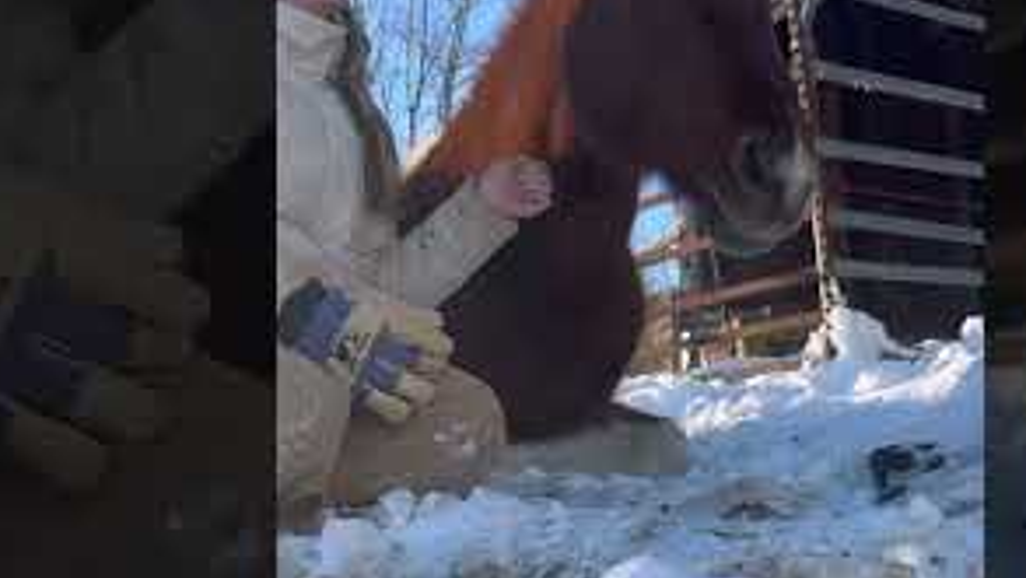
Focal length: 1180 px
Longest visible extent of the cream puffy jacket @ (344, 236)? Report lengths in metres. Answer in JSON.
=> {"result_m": 0.74}
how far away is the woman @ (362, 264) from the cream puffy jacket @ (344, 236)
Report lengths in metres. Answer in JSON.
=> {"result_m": 0.05}
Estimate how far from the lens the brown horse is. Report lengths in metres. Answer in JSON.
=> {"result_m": 1.95}
